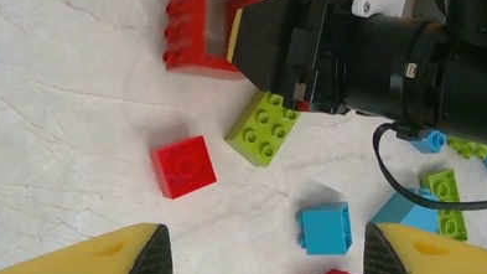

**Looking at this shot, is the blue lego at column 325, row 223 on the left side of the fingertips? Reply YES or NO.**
NO

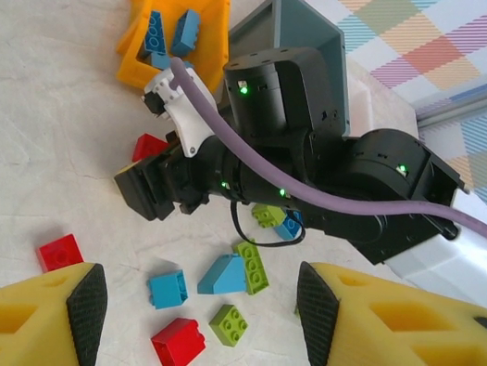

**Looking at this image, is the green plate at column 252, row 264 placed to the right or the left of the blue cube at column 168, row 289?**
Right

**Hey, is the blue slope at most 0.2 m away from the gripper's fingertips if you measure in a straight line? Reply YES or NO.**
NO

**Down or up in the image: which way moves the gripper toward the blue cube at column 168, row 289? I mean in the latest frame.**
Down

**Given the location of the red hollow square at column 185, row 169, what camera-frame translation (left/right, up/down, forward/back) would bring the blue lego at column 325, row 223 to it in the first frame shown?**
0.093 m left; 0.047 m up; 0.039 m back

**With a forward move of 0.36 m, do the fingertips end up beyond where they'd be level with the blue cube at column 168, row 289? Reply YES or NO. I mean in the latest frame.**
YES

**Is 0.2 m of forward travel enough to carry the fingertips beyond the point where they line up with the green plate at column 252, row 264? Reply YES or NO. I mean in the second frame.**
NO

